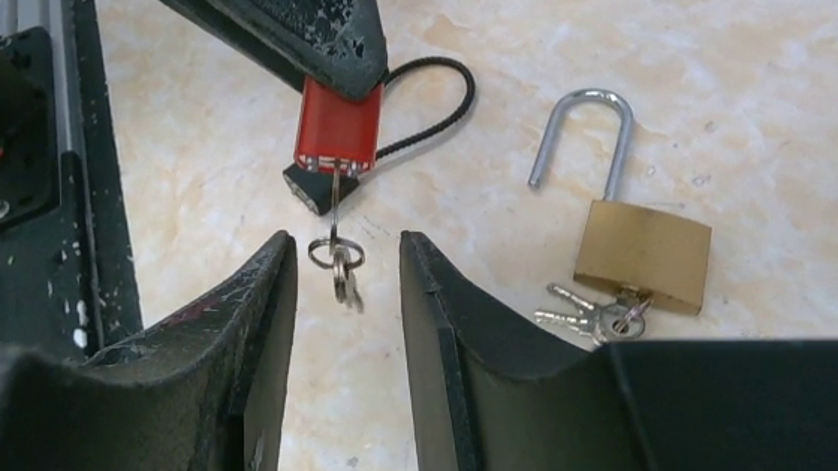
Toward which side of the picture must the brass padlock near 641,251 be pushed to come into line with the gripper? Left.
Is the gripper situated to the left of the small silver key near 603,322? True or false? True.
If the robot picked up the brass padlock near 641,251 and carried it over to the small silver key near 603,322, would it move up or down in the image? Down.
